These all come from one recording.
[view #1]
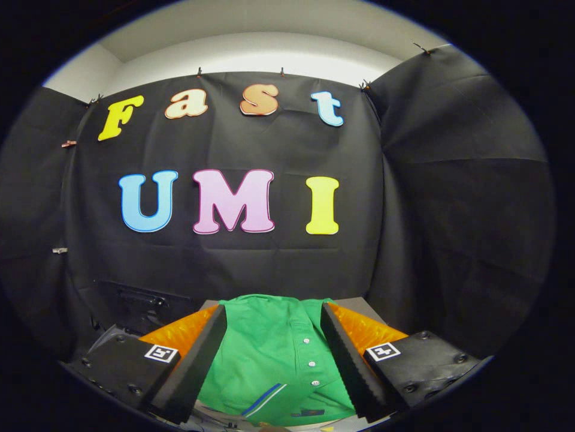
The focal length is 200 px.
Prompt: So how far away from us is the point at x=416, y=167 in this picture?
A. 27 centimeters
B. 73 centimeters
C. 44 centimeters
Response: B

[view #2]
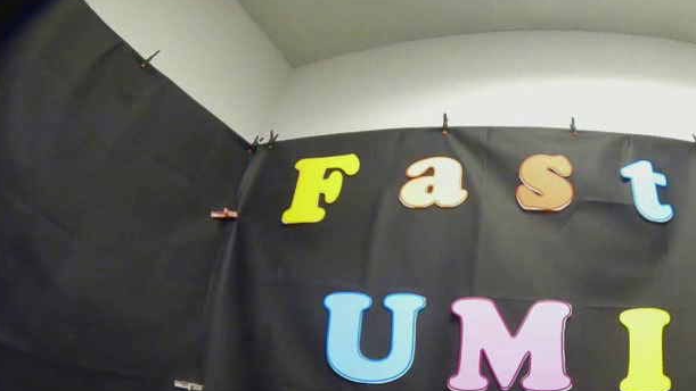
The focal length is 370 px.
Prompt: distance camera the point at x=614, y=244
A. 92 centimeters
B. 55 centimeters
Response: A

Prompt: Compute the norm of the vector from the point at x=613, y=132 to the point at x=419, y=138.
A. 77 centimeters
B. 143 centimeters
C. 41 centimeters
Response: A

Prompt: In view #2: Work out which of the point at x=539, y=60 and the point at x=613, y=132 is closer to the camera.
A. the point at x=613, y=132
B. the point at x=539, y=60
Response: A

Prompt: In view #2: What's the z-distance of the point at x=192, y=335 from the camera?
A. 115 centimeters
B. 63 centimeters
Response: A

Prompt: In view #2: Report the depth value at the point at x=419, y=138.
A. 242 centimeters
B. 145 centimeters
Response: B

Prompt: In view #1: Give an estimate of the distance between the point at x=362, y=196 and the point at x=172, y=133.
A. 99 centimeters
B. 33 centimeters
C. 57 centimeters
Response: A

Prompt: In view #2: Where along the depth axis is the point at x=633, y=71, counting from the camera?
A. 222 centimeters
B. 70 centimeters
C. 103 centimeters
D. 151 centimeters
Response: D

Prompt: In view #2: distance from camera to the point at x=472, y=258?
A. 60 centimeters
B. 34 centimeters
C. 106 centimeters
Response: C

